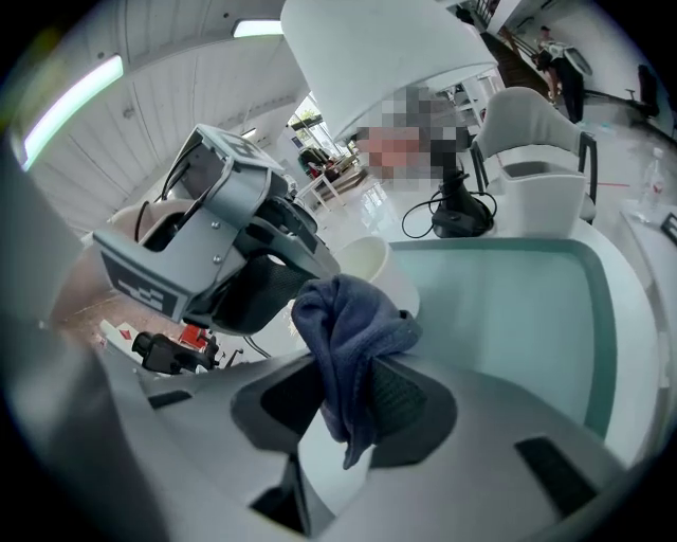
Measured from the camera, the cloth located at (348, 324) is 10 cm away.
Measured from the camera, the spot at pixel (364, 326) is 10 cm away.
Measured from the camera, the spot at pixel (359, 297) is 10 cm away.
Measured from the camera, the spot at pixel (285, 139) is 379 cm away.
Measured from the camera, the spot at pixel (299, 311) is 10 cm away.
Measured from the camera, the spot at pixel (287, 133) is 378 cm away.
